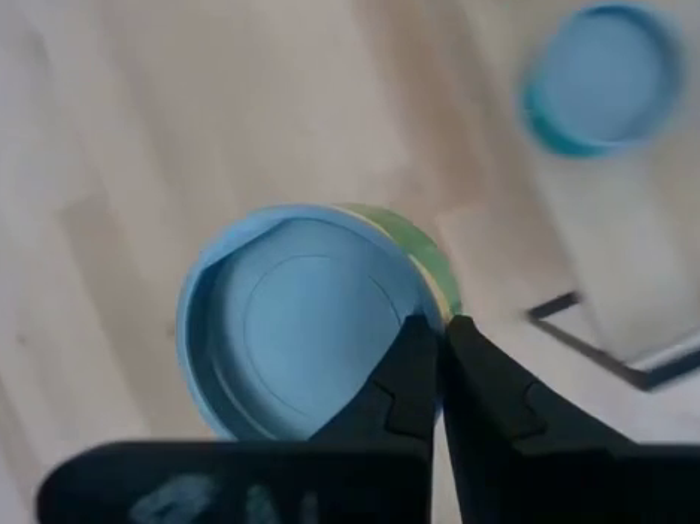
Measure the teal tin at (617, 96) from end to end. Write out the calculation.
Real size ≈ 6.0 cm
Edges: (555, 34), (653, 132)
Size in the image = √((653 - 555)² + (132 - 34)²) = 139 px
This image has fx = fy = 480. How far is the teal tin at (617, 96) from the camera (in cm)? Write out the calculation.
Depth = focal length × real size / size in the image = 480 × 6.0 / 139 = 20.7 cm
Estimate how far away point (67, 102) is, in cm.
38.0
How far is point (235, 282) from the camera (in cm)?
12.0
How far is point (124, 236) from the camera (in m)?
0.39
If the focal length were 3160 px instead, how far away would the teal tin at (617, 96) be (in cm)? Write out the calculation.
Depth = focal length × real size / size in the image = 3160 × 6.0 / 139 = 136.4 cm
